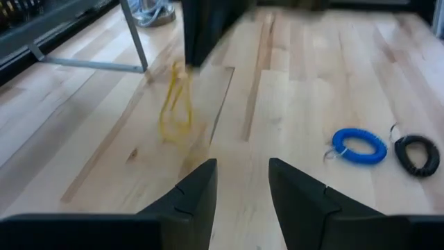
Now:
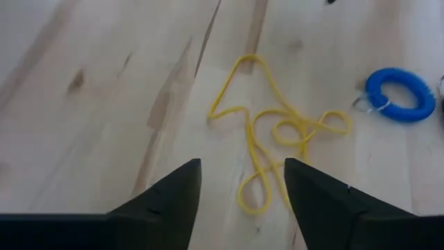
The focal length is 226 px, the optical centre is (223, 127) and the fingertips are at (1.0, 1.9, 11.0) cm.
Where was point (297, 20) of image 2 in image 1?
[278, 104]
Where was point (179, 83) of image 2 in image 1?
[199, 150]
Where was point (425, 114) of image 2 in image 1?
[380, 157]
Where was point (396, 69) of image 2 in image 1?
[353, 128]
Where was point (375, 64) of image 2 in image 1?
[338, 126]
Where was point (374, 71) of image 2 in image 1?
[337, 131]
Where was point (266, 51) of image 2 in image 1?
[257, 126]
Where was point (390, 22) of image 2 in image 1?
[345, 98]
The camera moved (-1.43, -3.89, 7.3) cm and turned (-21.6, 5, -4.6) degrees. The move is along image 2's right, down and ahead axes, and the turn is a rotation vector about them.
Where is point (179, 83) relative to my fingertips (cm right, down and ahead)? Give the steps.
Match in image 1: (199, 150)
Lens distortion: small
Without the rotation = (199, 150) rotated by (21.6, -5, 4.6) degrees = (179, 60)
Shift in y = 60 - 83 = -23 px
Pixels from centre = 60 - 127 = -67 px
Depth = (focal length * move down - pixels from centre * move ahead) / shift = (226 * (-3.89) - (-67) * 7.3) / (-23) = (-879.14 - (-489.1)) / (-23) = -390.04 / (-23) = 17.0 cm
Right of the camera = (x - centre x) * depth / focal length = (179 - 223) * 17.0 / 226 = -3.3 cm
Down from the camera = (y - centre y) * depth / focal length = (83 - 127) * 17.0 / 226 = -3.3 cm
Offset = (right, down, depth) - fingertips = (-3.3, -3.3, 17.0) - (1.0, 1.9, 11.0) = (-4.3, -5.2, 6.0) cm
Is that point where the fingertips would close? no
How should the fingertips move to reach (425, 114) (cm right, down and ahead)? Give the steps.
Match in image 1: (380, 157)
Lens distortion: small
Without the rotation = (380, 157) rotated by (21.6, -5, 4.6) degrees = (354, 83)
Shift in x = 354 - 425 = -71 px
Pixels from centre = 354 - 223 = 131 px
Depth = (focal length * move right - pixels from centre * move ahead) / shift = (226 * (-1.43) - 131 * 7.3) / (-71) = (-323.18 - 956.3) / (-71) = -1279.48 / (-71) = 18.0 cm
Right of the camera ≈ 16.3 cm
Down from the camera ≈ -1.0 cm
Offset = (right, down, depth) - fingertips = (16.3, -1.0, 18.0) - (1.0, 1.9, 11.0) = (15.3, -2.9, 7.0) cm
Is that point where the fingertips would close? no
